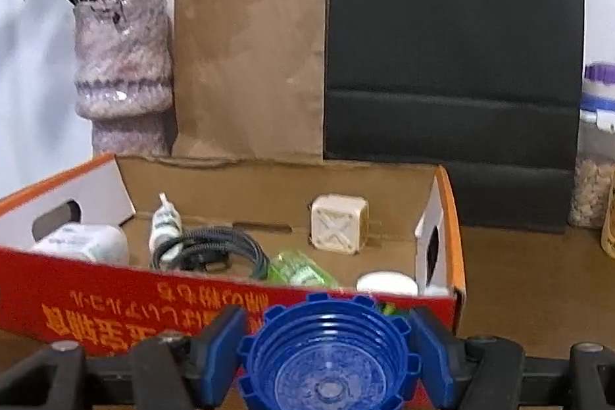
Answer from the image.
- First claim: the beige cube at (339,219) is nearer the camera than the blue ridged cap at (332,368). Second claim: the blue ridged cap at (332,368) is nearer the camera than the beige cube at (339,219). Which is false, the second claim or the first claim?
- The first claim.
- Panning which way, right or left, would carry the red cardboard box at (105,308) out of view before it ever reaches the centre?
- Right.
